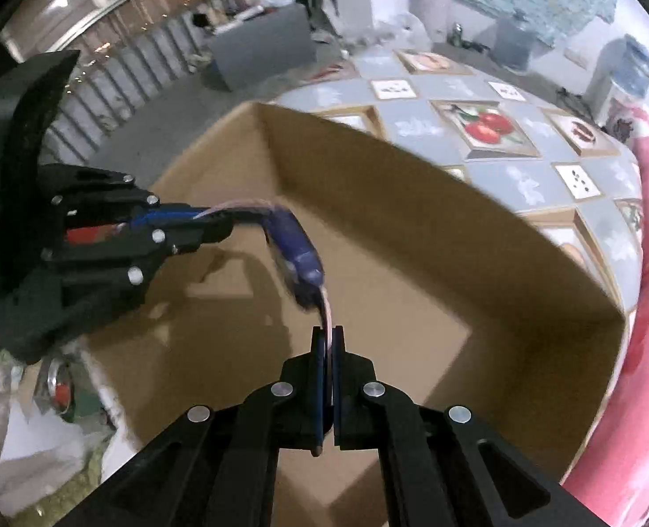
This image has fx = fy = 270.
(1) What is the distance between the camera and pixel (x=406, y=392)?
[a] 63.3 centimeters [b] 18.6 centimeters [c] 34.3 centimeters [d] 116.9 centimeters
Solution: b
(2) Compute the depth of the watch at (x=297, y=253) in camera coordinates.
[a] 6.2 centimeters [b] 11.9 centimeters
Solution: b
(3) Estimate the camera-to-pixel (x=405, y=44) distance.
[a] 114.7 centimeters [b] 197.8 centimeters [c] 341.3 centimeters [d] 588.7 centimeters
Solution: a
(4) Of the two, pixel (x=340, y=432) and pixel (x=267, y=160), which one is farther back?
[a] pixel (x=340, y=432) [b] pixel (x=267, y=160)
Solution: b
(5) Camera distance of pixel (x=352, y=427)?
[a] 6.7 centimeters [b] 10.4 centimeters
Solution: a
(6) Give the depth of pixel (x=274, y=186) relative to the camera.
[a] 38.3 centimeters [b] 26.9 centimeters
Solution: b
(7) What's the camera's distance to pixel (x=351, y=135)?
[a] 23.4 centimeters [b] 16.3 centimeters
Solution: b
